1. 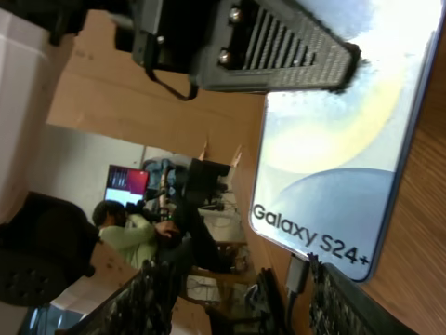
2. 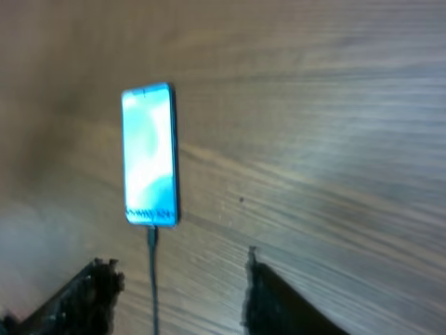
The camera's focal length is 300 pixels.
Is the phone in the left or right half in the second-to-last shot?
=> Right.
